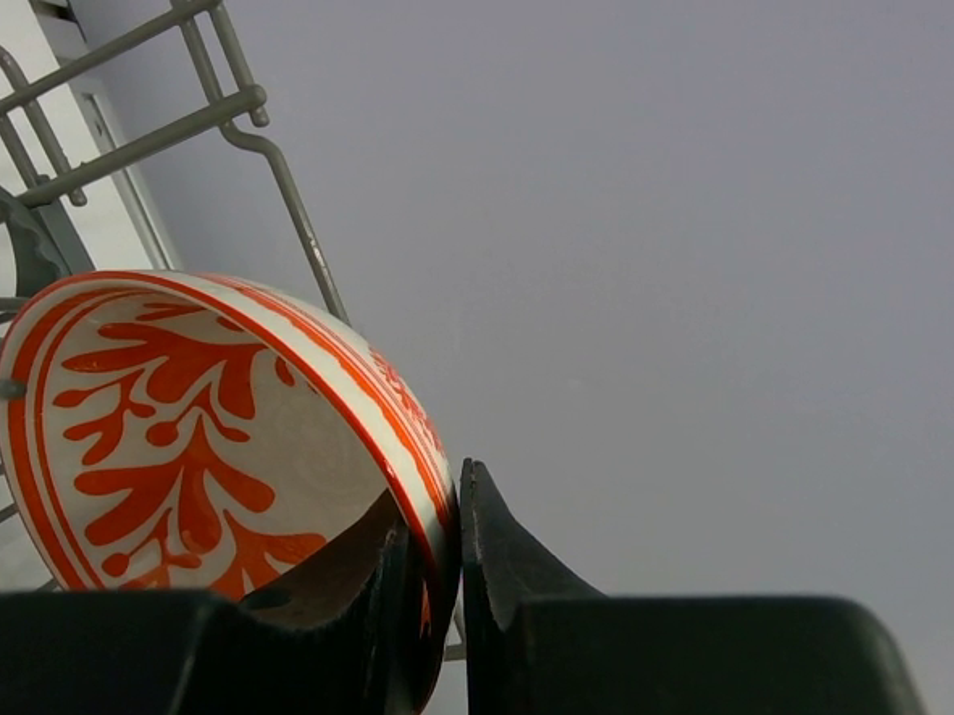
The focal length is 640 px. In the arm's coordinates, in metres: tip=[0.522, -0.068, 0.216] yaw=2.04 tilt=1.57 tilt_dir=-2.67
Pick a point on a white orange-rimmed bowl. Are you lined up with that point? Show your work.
White orange-rimmed bowl: at (207, 426)
Where the gripper would land if lowered vertically: (246, 530)
Error right in the picture ≈ -0.021 m
Error up in the picture ≈ 0.020 m
Picture right, in the arm's axes = (cos(yaw), sin(yaw)) = (cos(2.04), sin(2.04)) = (-0.452, 0.892)
Picture up, in the arm's axes = (-sin(yaw), cos(yaw)) = (-0.892, -0.452)
Move = error right × picture right + error up × picture up = -0.021 × (-0.452, 0.892) + 0.020 × (-0.892, -0.452) = (-0.008, -0.028) m
New position = tip + move = (0.522, -0.068) + (-0.008, -0.028) = (0.514, -0.096) m
Length of the move = √((-0.008)² + (-0.028)²) = 0.029 m
Lined up (within 0.02 m)? 0.029 ≥ 0.02, so no
